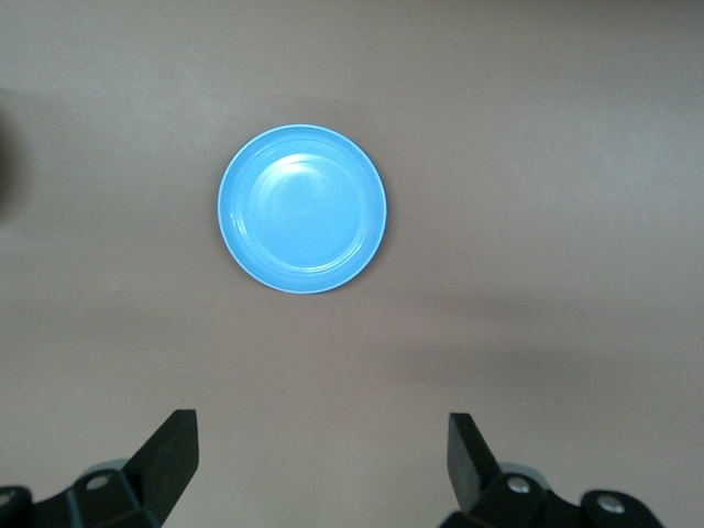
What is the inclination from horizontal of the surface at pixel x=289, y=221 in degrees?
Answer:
1°
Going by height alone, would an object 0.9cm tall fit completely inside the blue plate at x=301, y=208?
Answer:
Yes
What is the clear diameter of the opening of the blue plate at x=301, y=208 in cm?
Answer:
18.8cm
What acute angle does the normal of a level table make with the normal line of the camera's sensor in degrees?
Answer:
10°
